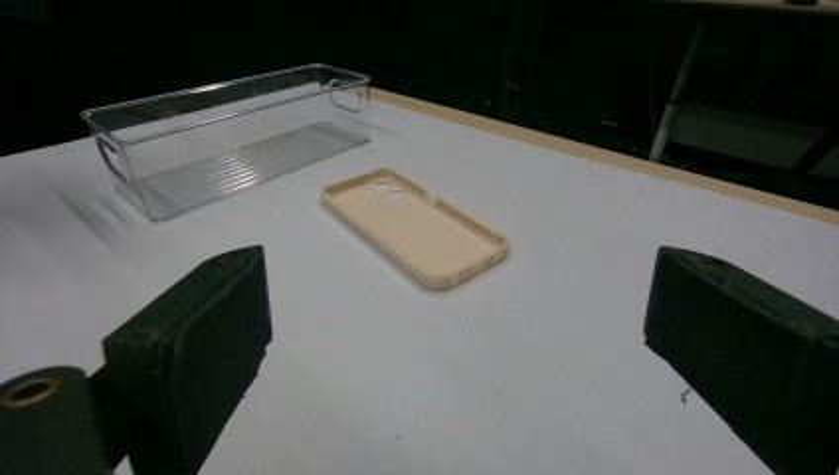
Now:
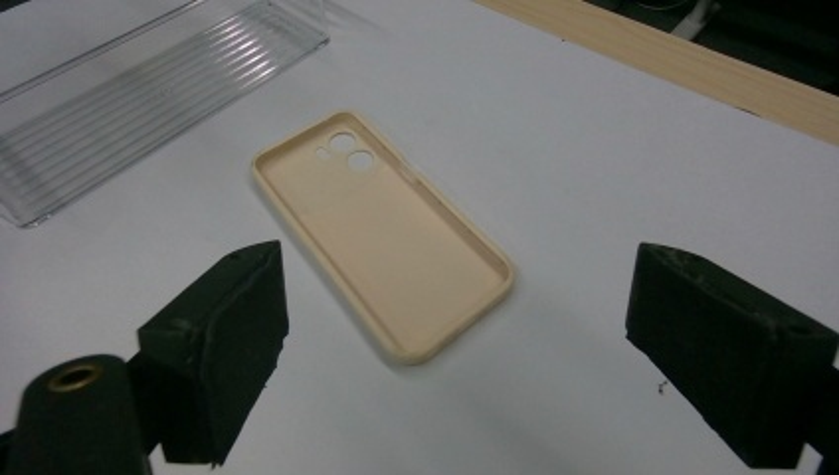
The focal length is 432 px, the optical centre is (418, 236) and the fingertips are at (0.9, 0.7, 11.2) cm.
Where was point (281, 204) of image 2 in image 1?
[342, 212]
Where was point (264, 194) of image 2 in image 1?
[328, 209]
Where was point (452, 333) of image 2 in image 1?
[466, 270]
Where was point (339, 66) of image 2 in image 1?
[378, 153]
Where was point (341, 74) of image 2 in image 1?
[380, 157]
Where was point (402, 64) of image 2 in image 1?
[423, 152]
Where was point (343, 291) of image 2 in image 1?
[385, 254]
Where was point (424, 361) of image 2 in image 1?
[444, 288]
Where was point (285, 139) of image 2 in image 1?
[344, 180]
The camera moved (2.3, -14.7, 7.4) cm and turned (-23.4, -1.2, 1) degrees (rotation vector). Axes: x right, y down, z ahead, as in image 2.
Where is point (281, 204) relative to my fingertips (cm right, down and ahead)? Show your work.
Same point in image 1: (342, 212)
Lens distortion: small
Without the rotation = (342, 212) rotated by (23.4, 1.2, -1) degrees = (341, 22)
Disparity in y = 22 − 204 = -182 px
Pixels from centre = 22 − 236 = -214 px
Depth = (focal length × move down − pixels from centre × move ahead) ÷ disparity = (432 × (-14.7) − (-214) × 7.4) ÷ (-182) = (-6350.4 − (-1583.6)) ÷ (-182) = -4766.8 ÷ (-182) = 26.2 cm
Right of the camera = (x − centre x) × depth ÷ focal length = (281 − 418) × 26.2 ÷ 432 = -8.3 cm
Down from the camera = (y − centre y) × depth ÷ focal length = (204 − 236) × 26.2 ÷ 432 = -1.9 cm
From the fingertips = (right, down, depth) − fingertips = (-8.3, -1.9, 26.2) − (0.9, 0.7, 11.2) = (-9.2, -2.6, 15.0) cm
Is that point where the fingertips would close? no
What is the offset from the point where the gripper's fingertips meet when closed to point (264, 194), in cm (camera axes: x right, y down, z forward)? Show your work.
Same point in image 1: (328, 209)
Lens distortion: small
Without the rotation = (328, 209) rotated by (23.4, 1.2, -1) degrees = (325, 19)
Disparity in y = 19 − 194 = -175 px
Pixels from centre = 19 − 236 = -217 px
Depth = (focal length × move down − pixels from centre × move ahead) ÷ disparity = (432 × (-14.7) − (-217) × 7.4) ÷ (-175) = (-6350.4 − (-1605.8)) ÷ (-175) = -4744.6 ÷ (-175) = 27.1 cm
Right of the camera = (x − centre x) × depth ÷ focal length = (264 − 418) × 27.1 ÷ 432 = -9.7 cm
Down from the camera = (y − centre y) × depth ÷ focal length = (194 − 236) × 27.1 ÷ 432 = -2.6 cm
From the fingertips = (right, down, depth) − fingertips = (-9.7, -2.6, 27.1) − (0.9, 0.7, 11.2) = (-10.6, -3.3, 15.9) cm
Is that point where the fingertips would close? no
